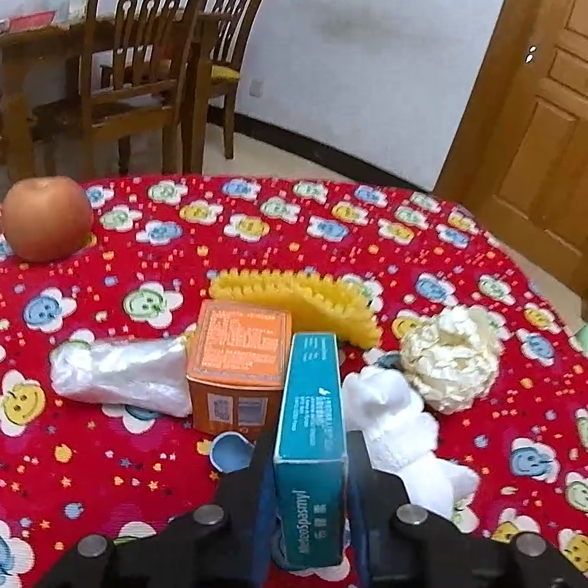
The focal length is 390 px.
Question: Determine whether the teal box located at x=312, y=463 or the orange box located at x=238, y=355 is closer to the camera.
A: the orange box B: the teal box
Answer: B

Question: will need to grip the teal box located at x=312, y=463, how wide is it
Measure in mm. No need to be exact.
Answer: 19 millimeters

Question: So how far is the teal box located at x=312, y=463 from the orange box located at x=238, y=355?
A: 79 millimeters B: 49 millimeters C: 128 millimeters
Answer: A

